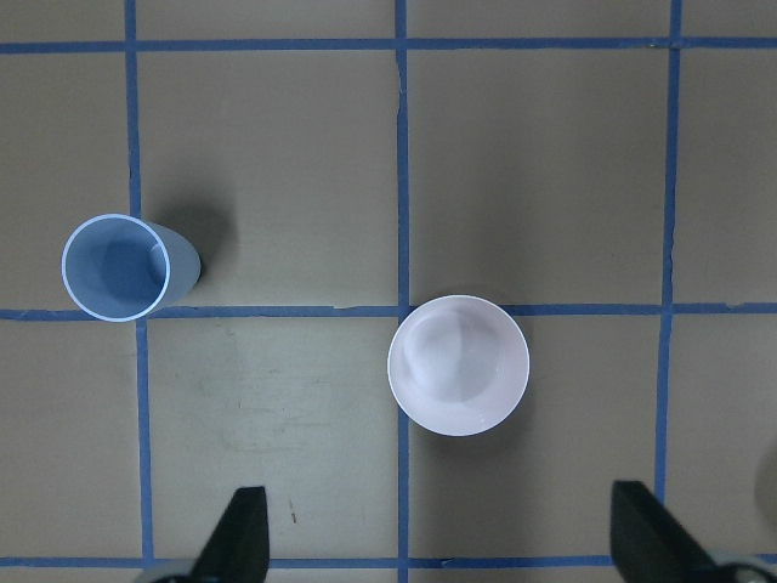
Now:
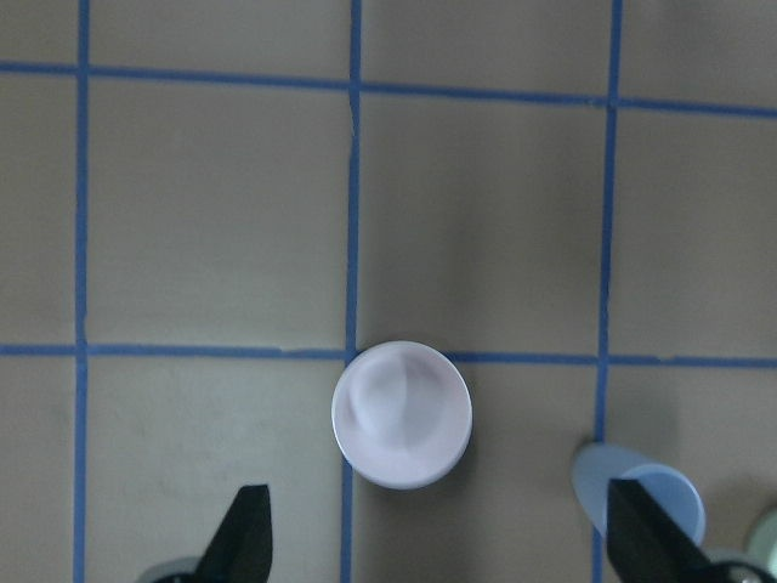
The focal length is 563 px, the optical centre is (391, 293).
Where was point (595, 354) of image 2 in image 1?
[659, 303]
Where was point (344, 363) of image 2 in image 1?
[398, 319]
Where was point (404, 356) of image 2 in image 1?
[459, 310]
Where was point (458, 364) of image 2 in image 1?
[515, 316]
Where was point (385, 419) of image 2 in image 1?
[441, 374]
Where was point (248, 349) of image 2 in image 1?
[301, 307]
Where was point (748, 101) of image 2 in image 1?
out of view
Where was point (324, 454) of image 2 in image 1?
[381, 407]
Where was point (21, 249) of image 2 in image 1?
[77, 216]
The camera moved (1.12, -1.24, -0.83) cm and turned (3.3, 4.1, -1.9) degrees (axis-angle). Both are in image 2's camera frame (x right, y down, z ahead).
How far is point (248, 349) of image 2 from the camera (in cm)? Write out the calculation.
Match in image 1: (301, 307)
Lens distortion: small
With the camera's turn undone = (301, 307) rotated by (-3.3, -4.1, 1.9) degrees = (258, 336)
Shift in y = 336 - 349 = -13 px
Pixels from centre = 336 - 293 = 43 px
Depth = (focal length * move down - pixels from centre * move ahead) / shift = (563 * (-1.24) - 43 * (-0.83)) / (-13) = (-698.12 - (-35.69)) / (-13) = -662.43 / (-13) = 51.0 cm
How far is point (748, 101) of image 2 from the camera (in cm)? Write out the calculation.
Match in image 1: out of view, so can't triangulate
Depth by eye ≈ 53.9 cm
